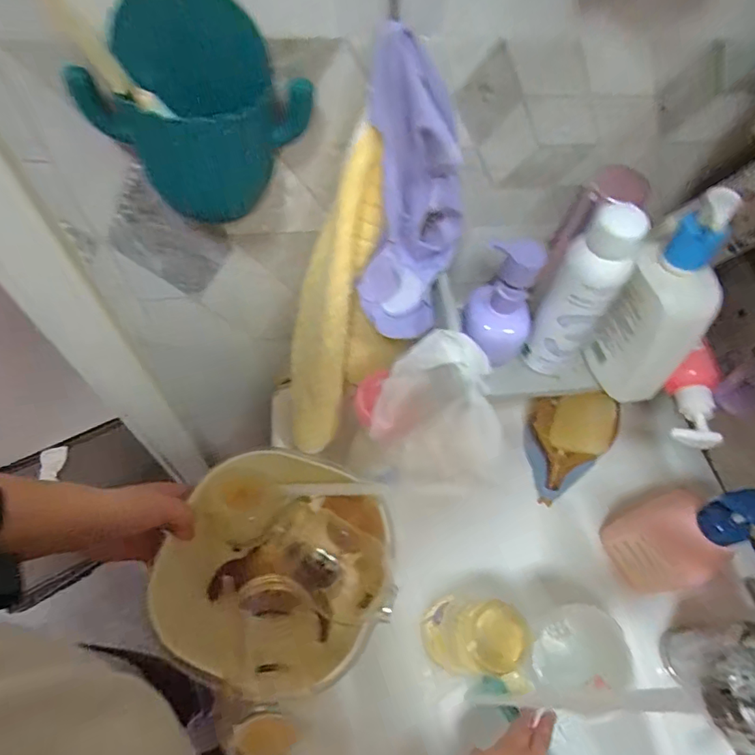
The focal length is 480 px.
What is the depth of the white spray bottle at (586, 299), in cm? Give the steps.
Edges: (636, 206), (529, 367)
Real size ≈ 16.1 cm
Size in the image = sqrt((636 - 529)^2 + (367 - 206)^2) = 193 px
Distance from the camera = focal length * real size / size in the image = 480 * 16.1 / 193 = 40.0 cm
